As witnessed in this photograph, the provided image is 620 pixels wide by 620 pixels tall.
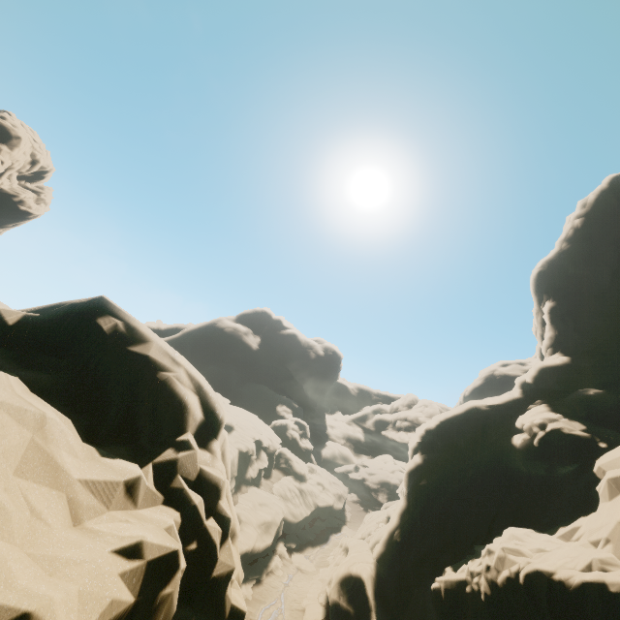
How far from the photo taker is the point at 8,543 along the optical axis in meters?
2.29

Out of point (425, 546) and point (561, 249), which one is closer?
point (425, 546)

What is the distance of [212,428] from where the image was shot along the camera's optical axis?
245 inches

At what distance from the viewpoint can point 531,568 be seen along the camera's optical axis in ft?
43.3

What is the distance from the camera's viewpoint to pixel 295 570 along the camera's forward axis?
31.3 metres

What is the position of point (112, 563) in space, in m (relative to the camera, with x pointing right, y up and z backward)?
(-1.82, -2.33, -2.86)

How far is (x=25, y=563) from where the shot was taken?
7.45 feet

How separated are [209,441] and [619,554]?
683 inches

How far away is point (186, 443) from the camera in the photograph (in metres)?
5.12

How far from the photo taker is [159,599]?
3406 millimetres

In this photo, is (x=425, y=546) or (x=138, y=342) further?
(x=425, y=546)

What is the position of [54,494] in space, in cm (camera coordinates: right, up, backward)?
(-246, -178, -298)

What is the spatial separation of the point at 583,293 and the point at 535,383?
8983mm

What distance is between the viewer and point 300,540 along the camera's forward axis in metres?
36.3

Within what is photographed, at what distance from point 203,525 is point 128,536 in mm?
1825

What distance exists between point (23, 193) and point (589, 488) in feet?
288

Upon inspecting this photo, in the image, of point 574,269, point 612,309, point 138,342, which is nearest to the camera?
point 138,342

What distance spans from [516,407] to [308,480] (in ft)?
98.9

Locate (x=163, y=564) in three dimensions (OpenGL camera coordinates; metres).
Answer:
(-1.65, -2.85, -3.47)

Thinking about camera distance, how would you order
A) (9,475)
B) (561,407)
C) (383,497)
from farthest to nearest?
(383,497)
(561,407)
(9,475)

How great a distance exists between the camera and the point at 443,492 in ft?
75.6

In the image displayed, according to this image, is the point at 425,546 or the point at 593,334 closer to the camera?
the point at 425,546

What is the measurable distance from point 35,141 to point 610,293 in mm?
89535
